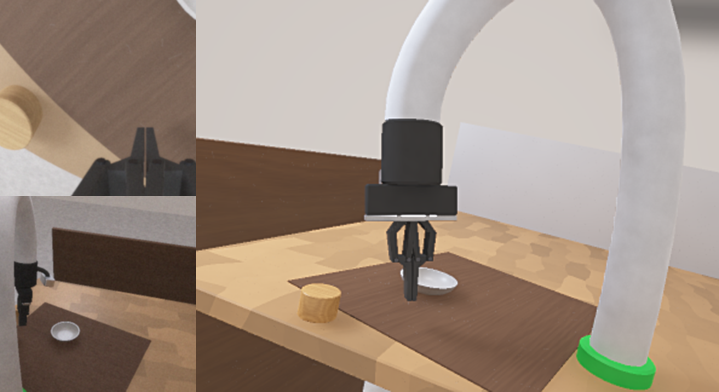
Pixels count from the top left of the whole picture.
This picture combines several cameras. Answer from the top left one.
**I'd like the distance from the camera to the cylinder near [12, 117]. Answer in inches. Return JSON.**
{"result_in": 5.8}

**How far does point [35, 100] lie from the point of view of this shot (inches)? Return JSON.**
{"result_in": 6.6}

**Tell me the distance between the camera and point [73, 152]. Answer in inches. Return JSON.**
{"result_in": 7.6}

**Say the depth of point [86, 18]. Answer in inches. Return JSON.**
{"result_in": 5.7}

**In this picture, how far from the camera is point [63, 30] (inches)? Return JSON.**
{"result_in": 5.8}

**Give me the depth of point [114, 77]. Answer in inches. Return JSON.**
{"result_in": 6.3}

**camera to point [102, 57] distance pls
Answer in inches. Return JSON.**
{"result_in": 6.1}

**Point [118, 91] — depth (inches)? Return JSON.**
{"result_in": 6.5}

